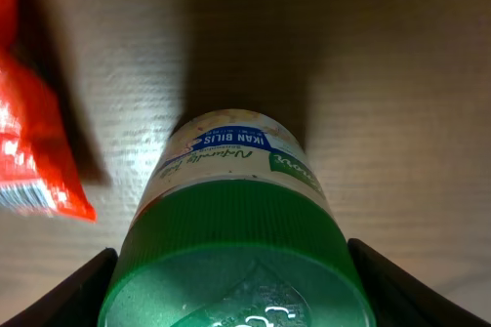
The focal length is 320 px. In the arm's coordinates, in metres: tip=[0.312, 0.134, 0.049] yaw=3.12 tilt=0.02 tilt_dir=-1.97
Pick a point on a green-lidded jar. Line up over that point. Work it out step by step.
Green-lidded jar: pixel (235, 265)
Going straight down, the gripper lands at: (225, 176)
Offset right in the image ~ 0.001 m
Offset up in the image ~ 0.024 m (measured in the arm's xy plane; from this camera angle, the point appears below the landing spot)
Image right, in the arm's axes = (cos(yaw), sin(yaw)) = (cos(3.12), sin(3.12)) = (-1.000, 0.022)
Image up, in the arm's axes = (-sin(yaw), cos(yaw)) = (-0.022, -1.000)
Move = offset right * image right + offset up * image up = 0.001 * (-1.000, 0.022) + 0.024 * (-0.022, -1.000) = (-0.002, -0.024) m
Target = tip + move = (0.312, 0.134) + (-0.002, -0.024) = (0.310, 0.110) m
Length of the move = sqrt((-0.002)**2 + (-0.024)**2) = 0.024 m
Lined up before the move (within 0.02 m)? 0.024 >= 0.02, so no
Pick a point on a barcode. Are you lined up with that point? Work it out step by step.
Barcode: pixel (19, 195)
Going straight down, the gripper lands at: (225, 176)
Offset right in the image ~ -0.081 m
Offset up in the image ~ 0.006 m (measured in the arm's xy plane; from this camera angle, the point appears below the landing spot)
Image right, in the arm's axes = (cos(yaw), sin(yaw)) = (cos(3.12), sin(3.12)) = (-1.000, 0.022)
Image up, in the arm's axes = (-sin(yaw), cos(yaw)) = (-0.022, -1.000)
Move = offset right * image right + offset up * image up = -0.081 * (-1.000, 0.022) + 0.006 * (-0.022, -1.000) = (0.081, -0.008) m
Target = tip + move = (0.312, 0.134) + (0.081, -0.008) = (0.393, 0.126) m
Length of the move = sqrt(0.081**2 + (-0.008)**2) = 0.081 m
Lined up (within 0.02 m)? 0.081 >= 0.02, so no
